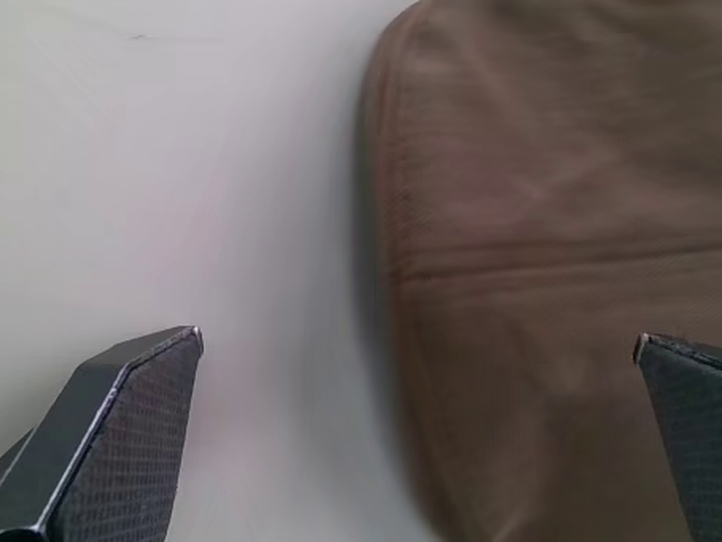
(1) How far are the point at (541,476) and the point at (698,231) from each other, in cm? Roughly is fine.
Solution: 7cm.
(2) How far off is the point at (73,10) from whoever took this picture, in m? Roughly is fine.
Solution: 0.10m.
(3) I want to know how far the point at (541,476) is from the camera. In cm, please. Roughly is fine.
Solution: 12cm.
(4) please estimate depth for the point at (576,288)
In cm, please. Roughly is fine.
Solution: 12cm.
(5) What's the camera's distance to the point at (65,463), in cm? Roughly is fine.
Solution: 6cm.
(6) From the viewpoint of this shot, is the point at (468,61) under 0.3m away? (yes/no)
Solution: Yes.
